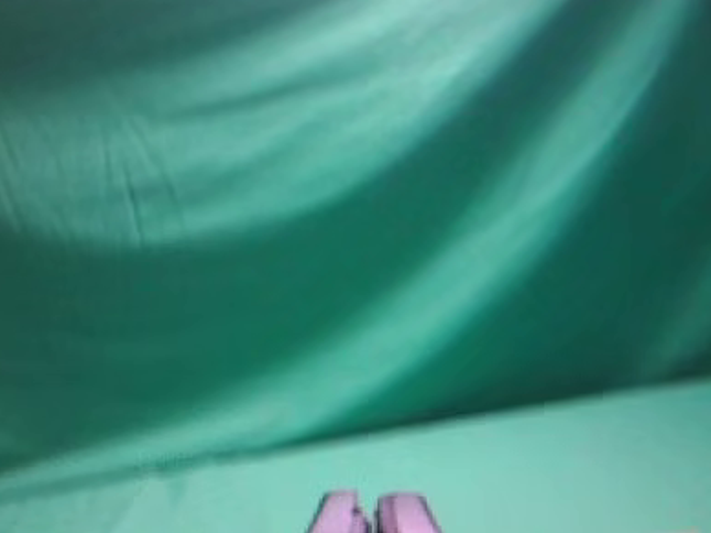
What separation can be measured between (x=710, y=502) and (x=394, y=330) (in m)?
0.30

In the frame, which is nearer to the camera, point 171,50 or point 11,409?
point 171,50

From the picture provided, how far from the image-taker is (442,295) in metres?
0.74

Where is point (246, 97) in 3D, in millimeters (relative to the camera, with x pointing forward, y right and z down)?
(733, -88, -136)

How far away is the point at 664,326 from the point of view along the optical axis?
2.414 feet

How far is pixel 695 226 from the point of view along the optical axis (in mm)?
713

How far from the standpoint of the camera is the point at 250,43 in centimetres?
72.5

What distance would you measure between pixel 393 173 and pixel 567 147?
13.8 centimetres

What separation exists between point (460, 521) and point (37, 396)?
44.3cm

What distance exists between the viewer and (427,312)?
29.34 inches

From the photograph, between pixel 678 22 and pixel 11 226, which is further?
pixel 11 226

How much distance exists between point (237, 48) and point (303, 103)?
0.07 meters

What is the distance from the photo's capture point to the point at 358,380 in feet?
2.52

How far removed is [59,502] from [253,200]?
303mm

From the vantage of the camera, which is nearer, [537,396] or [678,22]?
[678,22]

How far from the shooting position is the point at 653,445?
618 mm

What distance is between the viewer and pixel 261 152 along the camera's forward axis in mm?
739

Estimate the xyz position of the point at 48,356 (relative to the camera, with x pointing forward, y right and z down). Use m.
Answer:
(0.820, -0.277, 0.081)

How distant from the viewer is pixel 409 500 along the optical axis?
11.1cm

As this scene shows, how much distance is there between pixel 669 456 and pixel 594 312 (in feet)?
0.54

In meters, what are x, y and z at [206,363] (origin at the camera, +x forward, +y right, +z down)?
(0.802, -0.133, 0.087)
